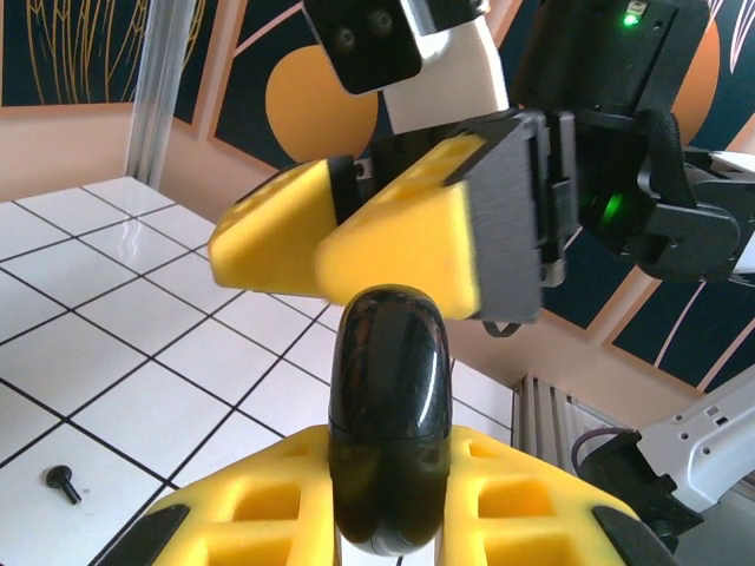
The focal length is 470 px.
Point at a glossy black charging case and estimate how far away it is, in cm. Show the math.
Position in the image: (388, 436)
Opposite edges: (329, 420), (451, 420)
Apparent size = 451 − 329 = 122 px
Physical size ≈ 1.9 cm
Depth = focal length × physical size / apparent size = 470 × 1.9 / 122 = 7.3 cm
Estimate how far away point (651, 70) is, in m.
0.204
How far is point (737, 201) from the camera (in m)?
0.226
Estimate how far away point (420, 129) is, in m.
0.174
